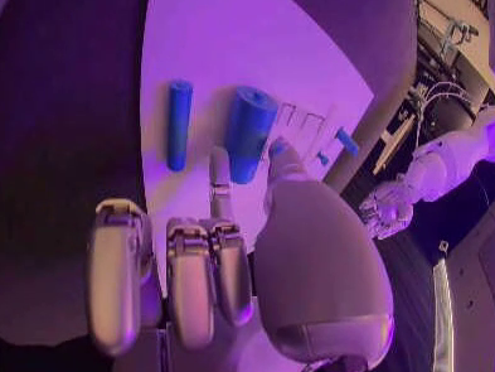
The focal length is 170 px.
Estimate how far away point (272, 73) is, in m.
0.13
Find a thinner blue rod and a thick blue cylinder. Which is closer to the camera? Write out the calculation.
Thinner blue rod: at (178, 122), depth ≈ 9.3 cm
Thick blue cylinder: at (248, 133), depth ≈ 11.7 cm
Depths: 9.3 < 11.7
Closer: thinner blue rod
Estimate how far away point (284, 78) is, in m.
0.14
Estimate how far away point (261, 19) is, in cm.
9.1
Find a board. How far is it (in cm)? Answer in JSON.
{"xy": [205, 39], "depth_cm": 8.3}
